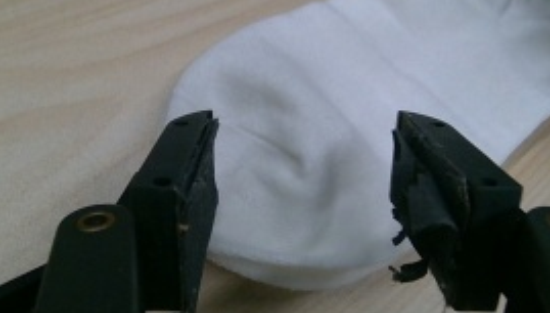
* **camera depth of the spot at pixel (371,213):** 10.4 centimetres
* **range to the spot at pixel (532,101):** 15.6 centimetres
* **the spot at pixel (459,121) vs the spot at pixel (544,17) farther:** The spot at pixel (544,17)
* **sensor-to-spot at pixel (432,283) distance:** 12.6 centimetres
